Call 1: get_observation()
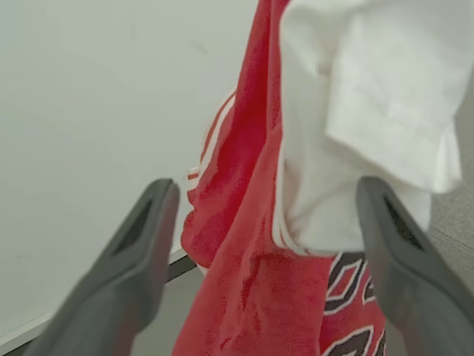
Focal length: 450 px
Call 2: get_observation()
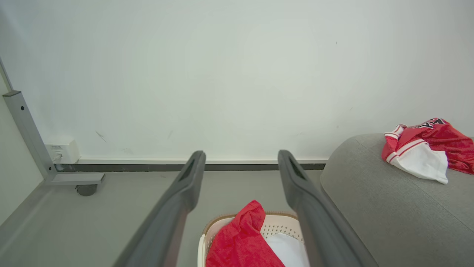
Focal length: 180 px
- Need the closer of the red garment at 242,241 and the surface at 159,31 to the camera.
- the red garment at 242,241
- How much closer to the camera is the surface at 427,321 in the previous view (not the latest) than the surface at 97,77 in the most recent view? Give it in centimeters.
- 53.6 cm
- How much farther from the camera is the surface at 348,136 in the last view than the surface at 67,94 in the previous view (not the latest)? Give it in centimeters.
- 24.9 cm
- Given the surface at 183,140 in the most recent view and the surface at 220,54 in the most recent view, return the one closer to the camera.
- the surface at 220,54 in the most recent view
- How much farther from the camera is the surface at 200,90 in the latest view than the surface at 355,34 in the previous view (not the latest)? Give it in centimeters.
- 57.5 cm
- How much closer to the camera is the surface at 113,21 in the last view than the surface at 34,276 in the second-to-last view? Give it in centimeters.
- 20.2 cm
